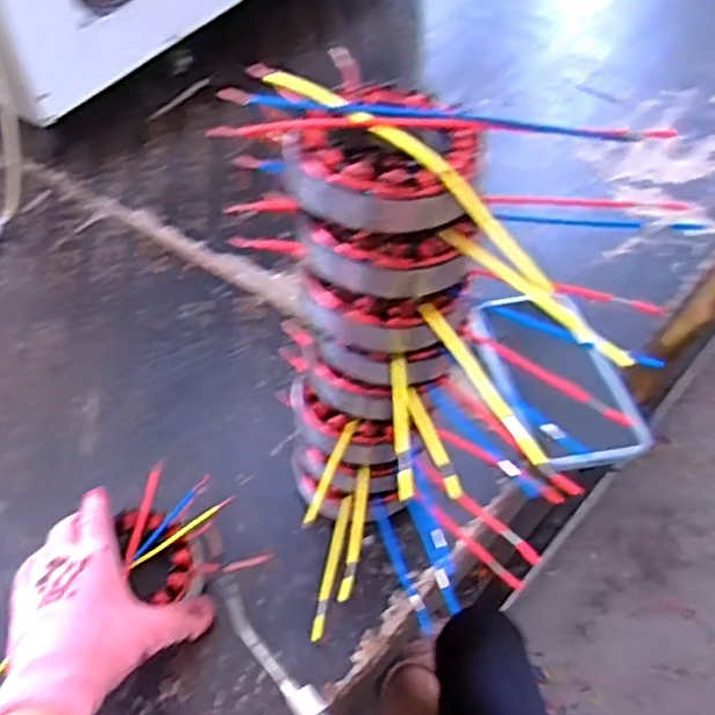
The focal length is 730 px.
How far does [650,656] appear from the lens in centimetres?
98.6

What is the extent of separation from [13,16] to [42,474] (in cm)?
48.0

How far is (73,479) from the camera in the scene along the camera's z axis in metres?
0.534

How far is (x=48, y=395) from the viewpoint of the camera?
0.592m

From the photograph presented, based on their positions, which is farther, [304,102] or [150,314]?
[150,314]

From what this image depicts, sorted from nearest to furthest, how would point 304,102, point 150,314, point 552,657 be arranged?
point 304,102, point 150,314, point 552,657

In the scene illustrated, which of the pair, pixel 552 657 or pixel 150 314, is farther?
pixel 552 657

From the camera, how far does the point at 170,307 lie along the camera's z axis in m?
0.670

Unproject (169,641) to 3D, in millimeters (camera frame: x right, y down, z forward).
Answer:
(-113, 169, 401)

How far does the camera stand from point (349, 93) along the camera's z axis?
0.373 meters

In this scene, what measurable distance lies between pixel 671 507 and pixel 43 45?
40.14 inches

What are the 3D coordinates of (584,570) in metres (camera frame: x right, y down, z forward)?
(0.309, 0.307, 1.056)

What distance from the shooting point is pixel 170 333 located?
640mm

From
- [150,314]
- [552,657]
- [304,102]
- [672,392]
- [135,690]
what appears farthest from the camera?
[672,392]

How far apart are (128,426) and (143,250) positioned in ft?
0.716

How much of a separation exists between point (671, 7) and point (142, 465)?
1.000m

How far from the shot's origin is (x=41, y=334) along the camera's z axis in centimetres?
63.7

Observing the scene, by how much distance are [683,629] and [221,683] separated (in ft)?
2.596

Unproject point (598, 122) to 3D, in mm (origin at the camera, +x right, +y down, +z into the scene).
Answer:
(248, -244, 883)

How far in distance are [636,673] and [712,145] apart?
0.634 m

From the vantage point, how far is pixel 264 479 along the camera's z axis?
528 millimetres

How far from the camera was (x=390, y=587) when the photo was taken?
1.515 ft
